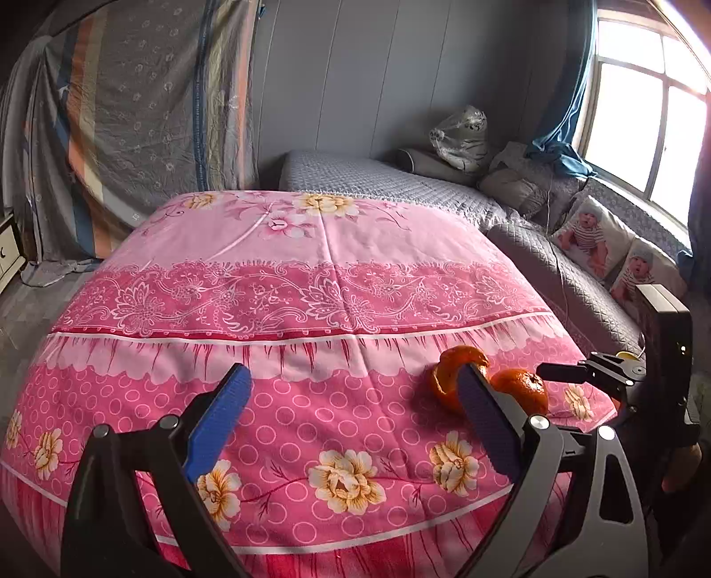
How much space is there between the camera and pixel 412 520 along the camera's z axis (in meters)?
0.13

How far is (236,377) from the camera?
103 mm

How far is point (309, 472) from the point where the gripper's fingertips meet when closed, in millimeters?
94

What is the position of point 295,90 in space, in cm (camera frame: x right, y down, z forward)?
(-39.2, -129.4, 140.8)

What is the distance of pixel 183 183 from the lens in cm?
112.3

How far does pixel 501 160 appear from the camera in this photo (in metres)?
1.71

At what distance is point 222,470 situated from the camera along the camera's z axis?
13.7 centimetres

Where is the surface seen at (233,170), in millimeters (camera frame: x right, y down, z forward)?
(-614, -597, 1188)

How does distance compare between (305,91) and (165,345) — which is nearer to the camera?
(165,345)

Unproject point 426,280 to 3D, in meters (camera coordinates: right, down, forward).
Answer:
(0.096, -0.012, 0.364)

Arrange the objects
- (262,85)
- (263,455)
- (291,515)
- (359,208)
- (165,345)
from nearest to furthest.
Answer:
(291,515)
(263,455)
(165,345)
(359,208)
(262,85)

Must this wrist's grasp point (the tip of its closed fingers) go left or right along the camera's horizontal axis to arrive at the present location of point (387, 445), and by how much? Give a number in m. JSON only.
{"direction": "right", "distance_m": 0.023}

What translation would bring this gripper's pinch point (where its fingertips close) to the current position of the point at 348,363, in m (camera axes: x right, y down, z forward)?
(-0.006, 0.031, 0.106)

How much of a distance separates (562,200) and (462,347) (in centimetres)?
168.8

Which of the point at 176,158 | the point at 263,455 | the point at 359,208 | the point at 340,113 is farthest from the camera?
the point at 340,113

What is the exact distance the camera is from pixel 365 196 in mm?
1018

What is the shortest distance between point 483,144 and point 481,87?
21.64 inches

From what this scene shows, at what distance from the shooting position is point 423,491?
14.5 cm

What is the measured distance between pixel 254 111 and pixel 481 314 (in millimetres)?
1819

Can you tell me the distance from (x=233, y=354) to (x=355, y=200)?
1.433 feet

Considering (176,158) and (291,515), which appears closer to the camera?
(291,515)

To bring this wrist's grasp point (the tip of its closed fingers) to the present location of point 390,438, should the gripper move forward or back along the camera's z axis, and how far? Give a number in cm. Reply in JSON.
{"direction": "forward", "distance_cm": 4.8}

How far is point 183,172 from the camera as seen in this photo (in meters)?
1.09

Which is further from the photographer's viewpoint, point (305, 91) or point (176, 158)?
point (305, 91)

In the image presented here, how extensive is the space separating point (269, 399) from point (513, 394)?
197mm

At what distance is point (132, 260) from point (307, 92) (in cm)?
169.2

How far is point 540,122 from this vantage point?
1.33 metres
